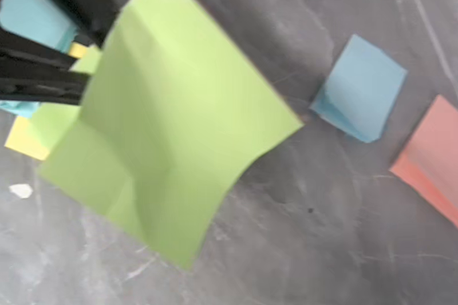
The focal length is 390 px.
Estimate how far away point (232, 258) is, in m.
0.255
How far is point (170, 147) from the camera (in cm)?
13.7
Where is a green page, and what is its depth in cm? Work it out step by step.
Position in the image: (164, 128)
Edge pixels: (94, 211), (235, 44)
Size in pixels = √((235 - 94)² + (211 - 44)²) = 219 px
Physical size ≈ 7.0 cm
Depth = focal length · physical size / size in pixels = 390 · 7.0 / 219 = 12.5 cm
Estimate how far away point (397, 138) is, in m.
0.292
